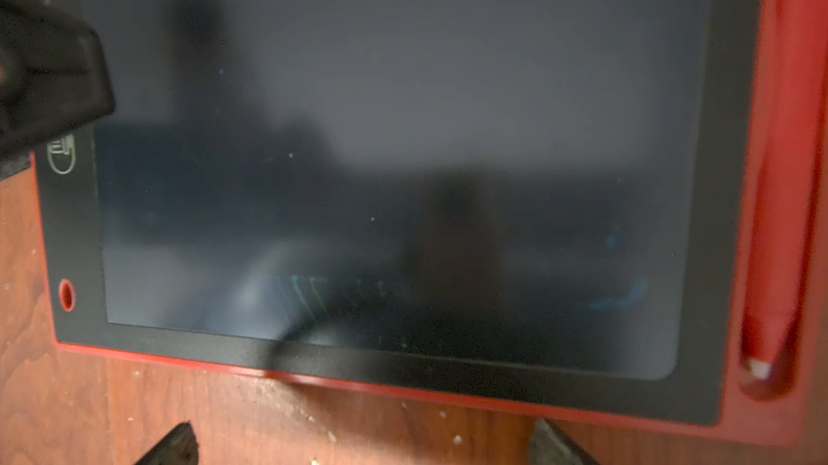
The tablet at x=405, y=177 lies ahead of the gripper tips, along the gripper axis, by 0.027 meters.
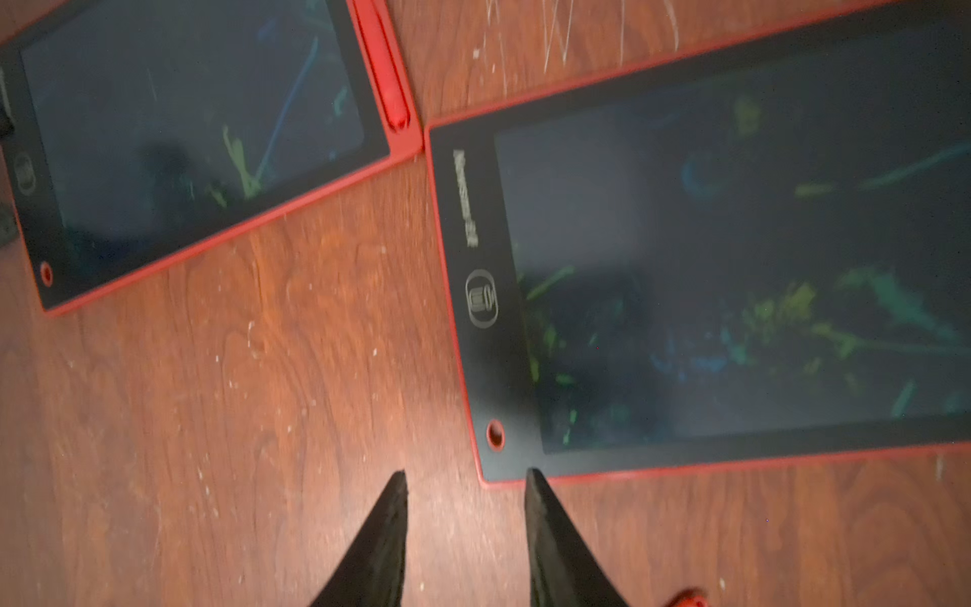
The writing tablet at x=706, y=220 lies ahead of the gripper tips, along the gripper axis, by 0.062 meters.
